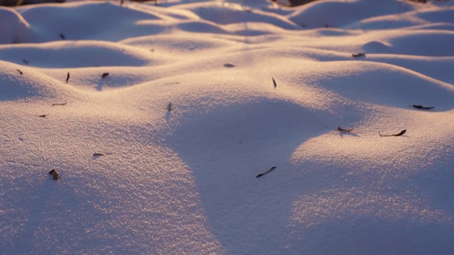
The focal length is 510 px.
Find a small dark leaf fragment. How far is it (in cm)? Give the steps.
Position in the image: (394, 135)
Endpoints: (378, 134), (406, 131)
Span in pixels = √((406 - 378)² + (134 - 131)²) = 28 px
Physical span ≈ 4.8 cm
Depth = focal length · physical span / span in pixels = 510 · 4.8 / 28 = 87.4 cm
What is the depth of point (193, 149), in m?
0.822
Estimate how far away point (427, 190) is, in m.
0.724
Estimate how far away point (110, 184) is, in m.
0.737
